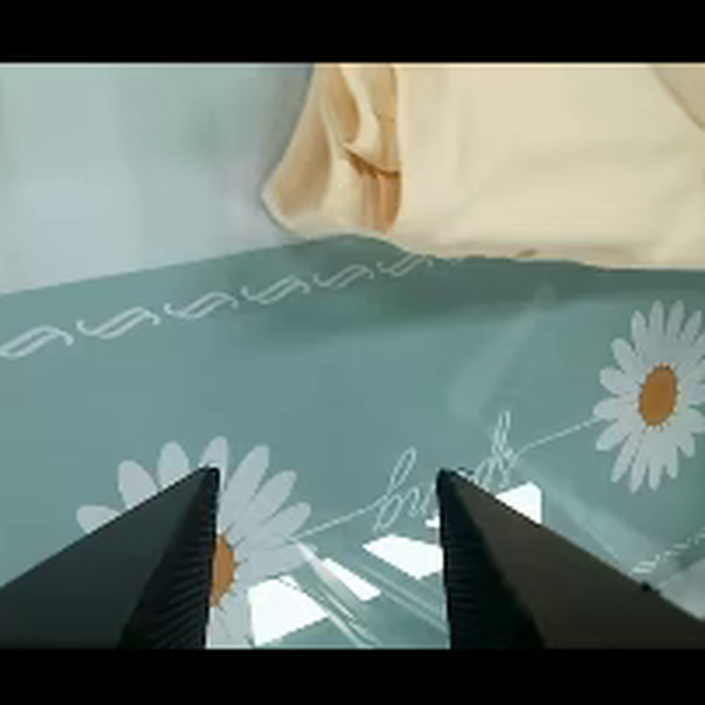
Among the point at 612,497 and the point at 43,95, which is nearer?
the point at 43,95

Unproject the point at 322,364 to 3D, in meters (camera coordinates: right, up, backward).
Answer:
(-0.013, -0.005, -0.370)

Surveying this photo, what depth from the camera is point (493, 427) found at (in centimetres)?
43.6

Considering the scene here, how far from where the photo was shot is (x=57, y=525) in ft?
1.02

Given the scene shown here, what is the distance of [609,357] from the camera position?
0.48 metres

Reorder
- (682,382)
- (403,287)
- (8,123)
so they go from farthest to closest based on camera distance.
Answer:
(682,382) > (403,287) > (8,123)

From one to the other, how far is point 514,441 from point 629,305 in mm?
112

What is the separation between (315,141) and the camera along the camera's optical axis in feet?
1.13

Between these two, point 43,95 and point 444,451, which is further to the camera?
point 444,451

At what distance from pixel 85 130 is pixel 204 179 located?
0.05 meters

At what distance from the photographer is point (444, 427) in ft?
1.36

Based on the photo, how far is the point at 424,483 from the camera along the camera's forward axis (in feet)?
1.36

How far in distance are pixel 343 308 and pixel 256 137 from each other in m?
0.08

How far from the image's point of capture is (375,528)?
1.311ft

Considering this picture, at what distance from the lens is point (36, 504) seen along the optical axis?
1.004 feet

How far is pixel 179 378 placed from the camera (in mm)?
333

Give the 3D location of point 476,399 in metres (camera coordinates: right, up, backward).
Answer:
(0.063, -0.024, -0.426)

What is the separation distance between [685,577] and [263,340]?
36.3 cm

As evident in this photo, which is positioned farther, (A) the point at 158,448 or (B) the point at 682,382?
(B) the point at 682,382

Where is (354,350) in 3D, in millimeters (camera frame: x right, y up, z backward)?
(1, 1, -379)

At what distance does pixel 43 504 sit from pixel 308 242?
0.15m

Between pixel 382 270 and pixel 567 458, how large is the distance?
6.68 inches

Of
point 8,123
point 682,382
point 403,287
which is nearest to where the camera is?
point 8,123
